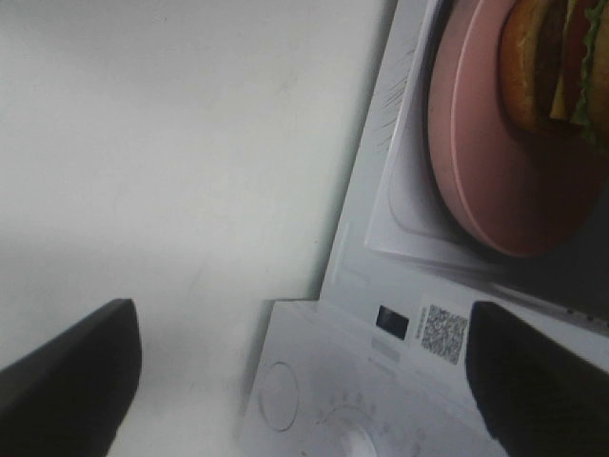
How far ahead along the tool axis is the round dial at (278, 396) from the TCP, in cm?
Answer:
12.2
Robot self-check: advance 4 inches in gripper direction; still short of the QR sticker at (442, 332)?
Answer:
no
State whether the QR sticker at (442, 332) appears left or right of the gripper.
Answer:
right
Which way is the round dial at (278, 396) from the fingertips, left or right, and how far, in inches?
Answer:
0.5 to the left
